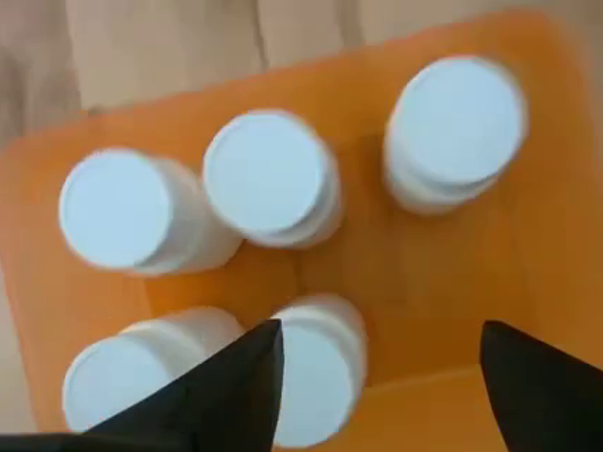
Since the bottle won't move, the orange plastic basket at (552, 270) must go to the left in the image to meet it.
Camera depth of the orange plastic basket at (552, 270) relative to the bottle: farther.
